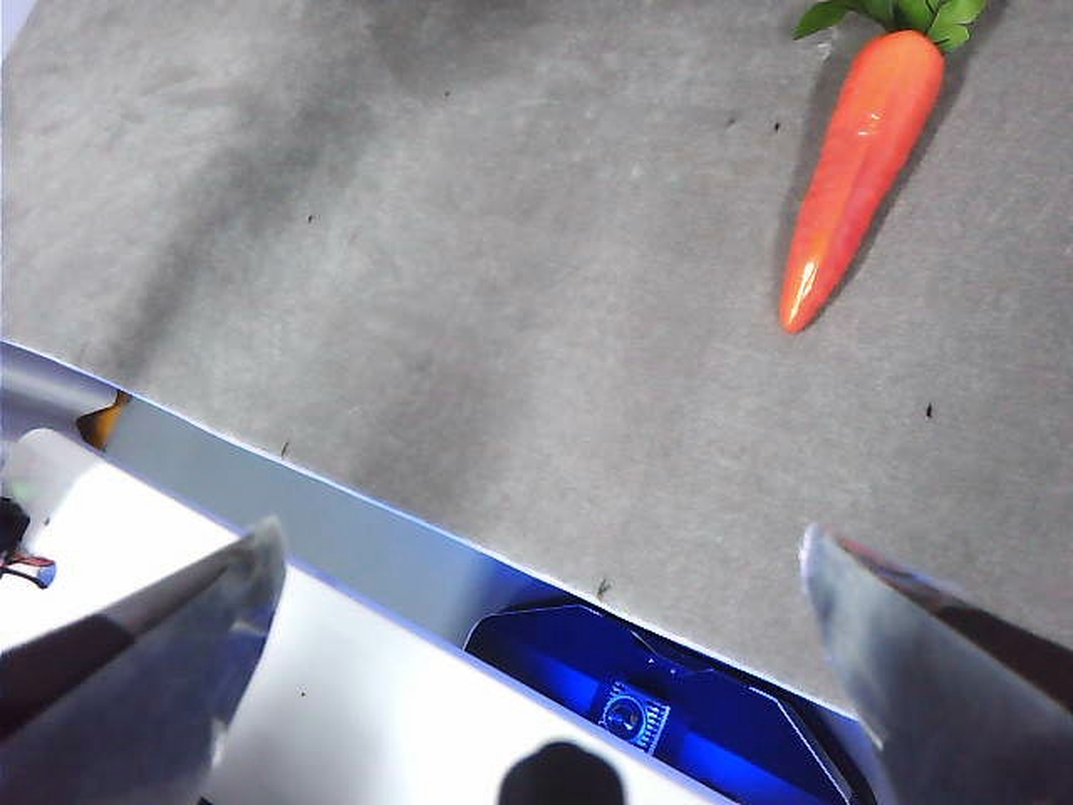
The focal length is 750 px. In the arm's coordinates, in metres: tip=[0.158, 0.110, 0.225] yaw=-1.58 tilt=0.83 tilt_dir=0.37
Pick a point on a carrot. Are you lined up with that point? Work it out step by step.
Carrot: at (860, 163)
Spot straight below the gripper: (735, 641)
Offset right in the picture ≈ 0.076 m
Offset up in the picture ≈ 0.196 m
Picture right, in the arm's axes = (cos(yaw), sin(yaw)) = (cos(-1.58), sin(-1.58)) = (-0.009, -1.000)
Picture up, in the arm's axes = (-sin(yaw), cos(yaw)) = (1.000, -0.009)
Move = offset right × picture right + offset up × picture up = 0.076 × (-0.009, -1.000) + 0.196 × (1.000, -0.009) = (0.195, -0.078) m
New position = tip + move = (0.158, 0.110) + (0.195, -0.078) = (0.353, 0.032) m
Distance to move = √(0.195² + (-0.078)²) = 0.210 m
Lined up (within 0.02 m)? 0.210 ≥ 0.02, so no
